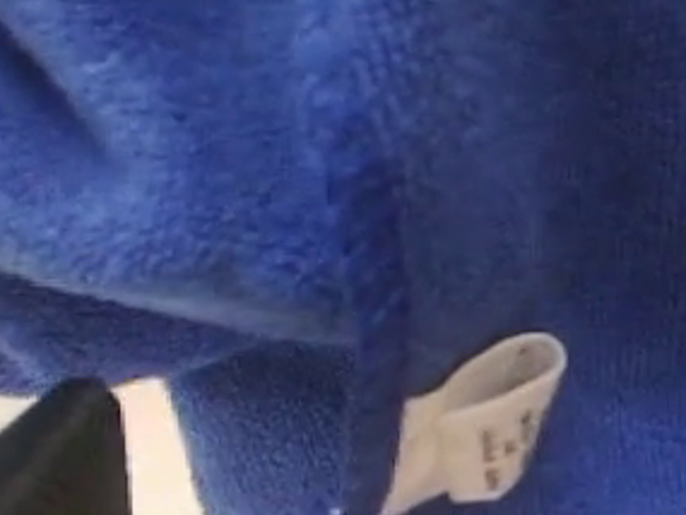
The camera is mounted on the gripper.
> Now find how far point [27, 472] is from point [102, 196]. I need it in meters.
0.025 meters
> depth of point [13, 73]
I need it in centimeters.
11.4 centimeters
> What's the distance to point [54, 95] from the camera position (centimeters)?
11.3 centimeters
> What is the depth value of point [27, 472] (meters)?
0.099 meters
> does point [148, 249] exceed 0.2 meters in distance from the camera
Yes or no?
no
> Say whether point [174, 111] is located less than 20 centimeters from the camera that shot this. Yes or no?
yes
